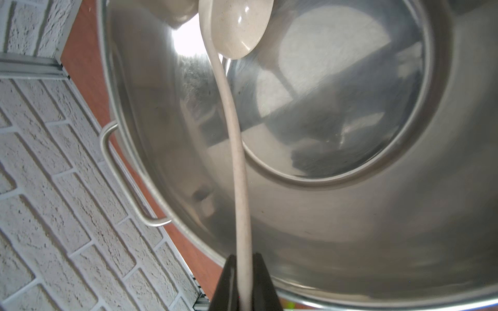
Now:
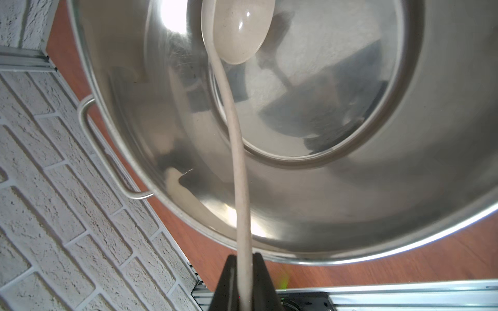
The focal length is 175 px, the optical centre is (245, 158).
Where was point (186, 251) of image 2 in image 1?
[190, 264]
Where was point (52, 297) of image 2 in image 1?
[54, 310]
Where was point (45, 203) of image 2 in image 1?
[51, 212]
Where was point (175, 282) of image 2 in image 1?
[177, 294]
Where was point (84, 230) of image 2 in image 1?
[89, 240]
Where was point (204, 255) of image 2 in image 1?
[209, 269]
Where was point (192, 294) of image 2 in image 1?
[194, 307]
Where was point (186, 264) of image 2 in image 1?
[189, 276]
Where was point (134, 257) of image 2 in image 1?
[137, 269]
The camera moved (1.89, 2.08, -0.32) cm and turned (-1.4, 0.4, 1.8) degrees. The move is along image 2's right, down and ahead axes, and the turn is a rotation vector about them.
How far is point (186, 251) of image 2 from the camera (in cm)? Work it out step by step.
Match in image 1: (190, 264)
Lens distortion: small, but non-square pixels can throw off triangulation
Depth ~ 47.3 cm
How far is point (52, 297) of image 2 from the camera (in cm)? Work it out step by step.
Match in image 1: (54, 310)
Lens distortion: small, but non-square pixels can throw off triangulation
Depth ~ 32.6 cm
